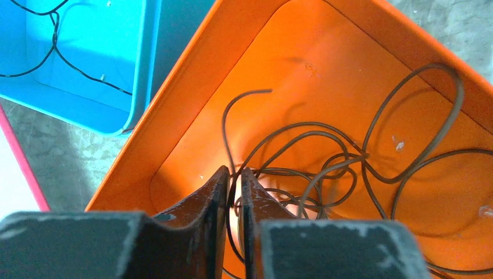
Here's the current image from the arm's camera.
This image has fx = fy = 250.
- side offset from the fingertips to the orange tray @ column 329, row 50: 2.0 inches to the right
- the orange tray offset from fingertips along pointing direction: 1.6 inches
